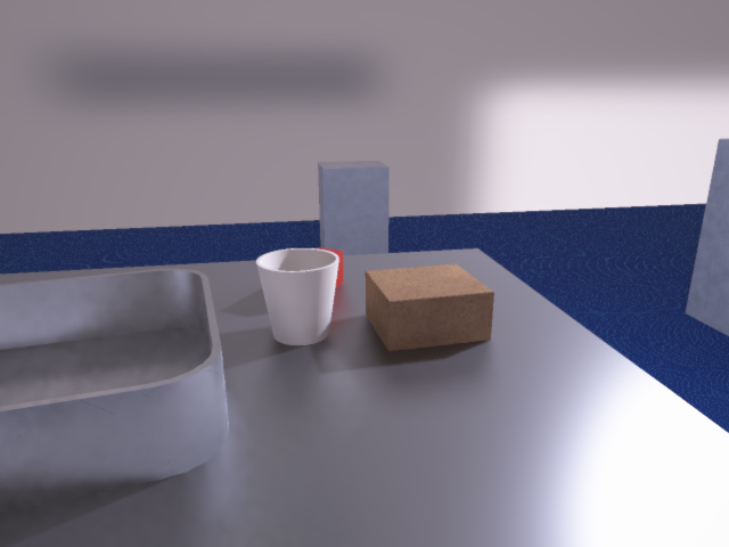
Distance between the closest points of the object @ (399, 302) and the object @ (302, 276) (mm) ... 40
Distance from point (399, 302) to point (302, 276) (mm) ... 94
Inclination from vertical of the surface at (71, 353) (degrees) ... 90
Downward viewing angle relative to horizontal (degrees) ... 18
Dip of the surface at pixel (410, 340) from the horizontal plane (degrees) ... 90
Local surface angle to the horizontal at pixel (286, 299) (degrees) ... 81
